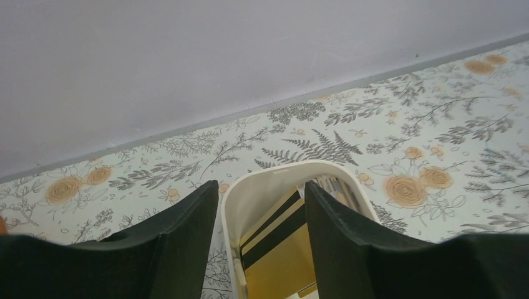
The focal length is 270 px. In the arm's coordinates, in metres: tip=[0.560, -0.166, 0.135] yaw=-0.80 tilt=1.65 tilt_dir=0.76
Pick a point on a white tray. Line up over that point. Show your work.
White tray: at (246, 208)
Spot straight below the gripper: (269, 242)
Gap right in the image: about -0.020 m
Gap up in the image: about 0.038 m
Image right, in the arm's axes = (cos(yaw), sin(yaw)) = (cos(-0.80), sin(-0.80)) = (0.697, -0.717)
Image up, in the arm's axes = (-sin(yaw), cos(yaw)) = (0.717, 0.697)
Move = gap right * image right + gap up * image up = -0.020 * (0.697, -0.717) + 0.038 * (0.717, 0.697) = (0.013, 0.041) m
New position = tip + move = (0.560, -0.166) + (0.013, 0.041) = (0.573, -0.125) m
Length of the move = sqrt(0.013^2 + 0.041^2) = 0.043 m
Lined up before the move (within 0.02 m)? 0.043 >= 0.02, so no
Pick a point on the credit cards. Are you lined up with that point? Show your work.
Credit cards: at (277, 252)
Spot straight below the gripper: (269, 242)
Gap right in the image: about 0.006 m
Gap up in the image: about -0.008 m
Image right, in the arm's axes = (cos(yaw), sin(yaw)) = (cos(-0.80), sin(-0.80)) = (0.697, -0.717)
Image up, in the arm's axes = (-sin(yaw), cos(yaw)) = (0.717, 0.697)
Move = gap right * image right + gap up * image up = 0.006 * (0.697, -0.717) + (-0.008) * (0.717, 0.697) = (-0.002, -0.010) m
New position = tip + move = (0.560, -0.166) + (-0.002, -0.010) = (0.558, -0.176) m
Length of the move = sqrt((-0.002)^2 + (-0.010)^2) = 0.010 m
Lined up (within 0.02 m)? 0.010 < 0.02, so yes
